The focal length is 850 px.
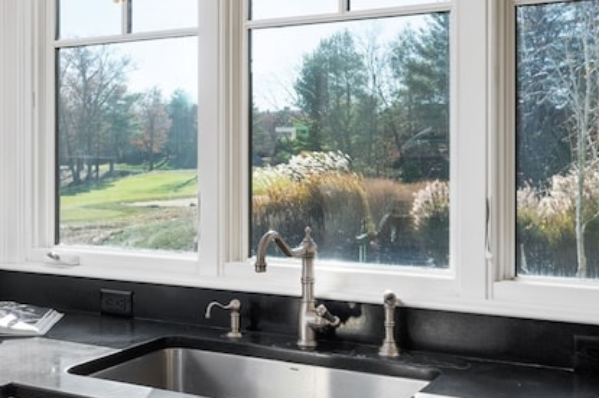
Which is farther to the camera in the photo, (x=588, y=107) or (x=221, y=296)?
(x=221, y=296)

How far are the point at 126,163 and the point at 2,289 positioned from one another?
56 centimetres

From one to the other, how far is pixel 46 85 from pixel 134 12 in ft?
1.23

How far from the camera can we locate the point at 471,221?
1.87 meters

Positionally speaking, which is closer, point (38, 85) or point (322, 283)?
point (322, 283)

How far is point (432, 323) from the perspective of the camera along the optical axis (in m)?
1.90

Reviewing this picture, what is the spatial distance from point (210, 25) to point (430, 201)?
28.9 inches

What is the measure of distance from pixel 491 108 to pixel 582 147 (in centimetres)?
20

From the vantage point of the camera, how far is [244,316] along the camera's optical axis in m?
2.12

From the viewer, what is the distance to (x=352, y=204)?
80.5 inches

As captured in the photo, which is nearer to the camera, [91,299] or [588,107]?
[588,107]

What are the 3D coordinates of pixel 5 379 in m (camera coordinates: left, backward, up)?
(0.59, -1.67, -0.36)

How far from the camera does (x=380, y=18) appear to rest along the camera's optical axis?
2.00m

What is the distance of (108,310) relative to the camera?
231 centimetres

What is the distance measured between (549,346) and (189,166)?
40.6 inches

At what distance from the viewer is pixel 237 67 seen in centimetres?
218

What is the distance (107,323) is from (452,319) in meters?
0.90

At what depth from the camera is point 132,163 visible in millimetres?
2386

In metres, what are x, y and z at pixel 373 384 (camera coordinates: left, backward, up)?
(-0.15, -1.80, -0.39)

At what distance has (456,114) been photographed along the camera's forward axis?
1877mm

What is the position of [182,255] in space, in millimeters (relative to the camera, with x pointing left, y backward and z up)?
(316, -2283, -154)
